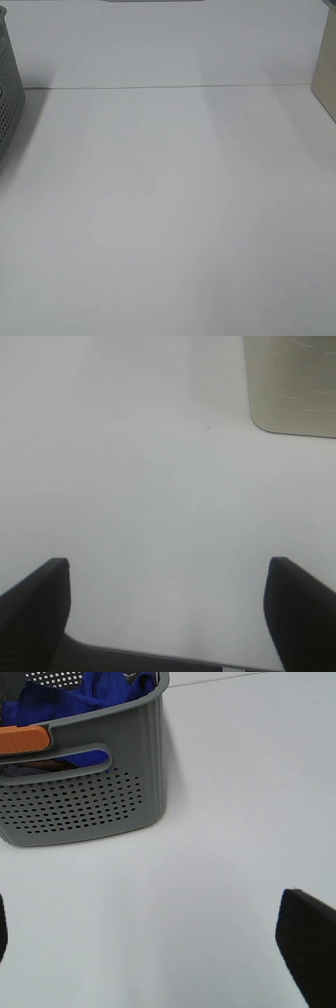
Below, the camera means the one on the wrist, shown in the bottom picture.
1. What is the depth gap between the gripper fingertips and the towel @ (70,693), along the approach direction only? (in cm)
About 42.5 centimeters
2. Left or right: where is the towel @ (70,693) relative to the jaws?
Left
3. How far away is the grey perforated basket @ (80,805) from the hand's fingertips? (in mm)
About 295 millimeters
